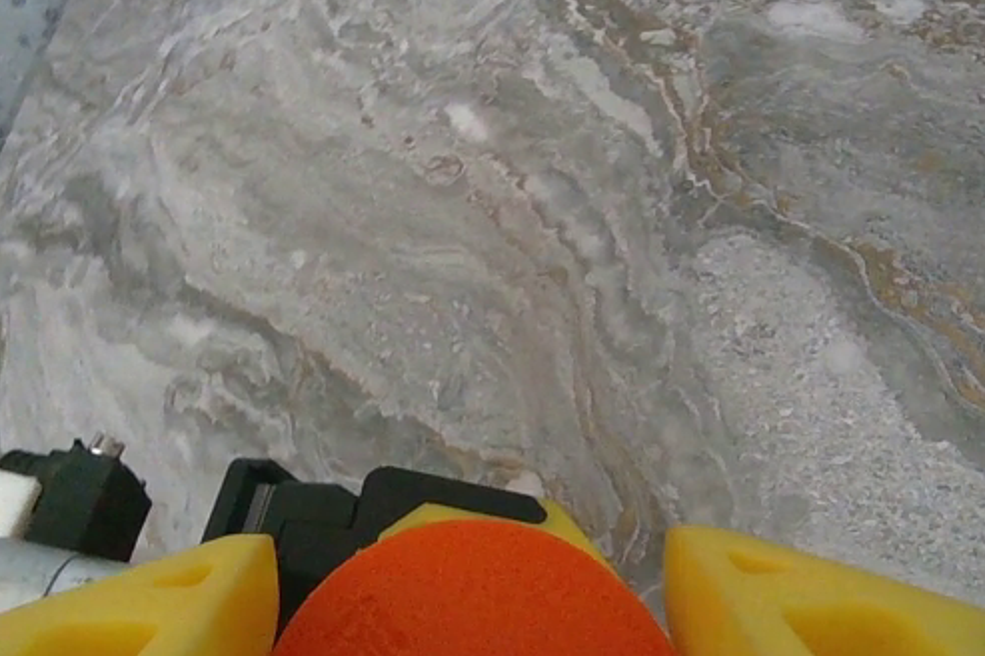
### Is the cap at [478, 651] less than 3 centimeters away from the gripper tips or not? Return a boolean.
true

